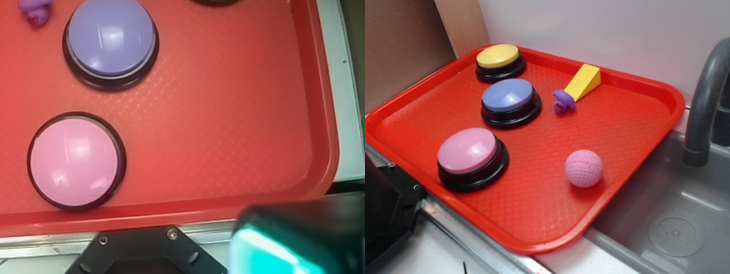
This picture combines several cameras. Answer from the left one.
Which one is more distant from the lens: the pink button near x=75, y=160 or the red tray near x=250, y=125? The red tray
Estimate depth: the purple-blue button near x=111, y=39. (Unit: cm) 26 cm
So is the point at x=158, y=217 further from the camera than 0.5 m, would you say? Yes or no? No
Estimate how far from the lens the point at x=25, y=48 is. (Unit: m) 0.28 m
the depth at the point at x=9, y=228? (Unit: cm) 25 cm
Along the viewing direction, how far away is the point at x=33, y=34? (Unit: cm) 28 cm
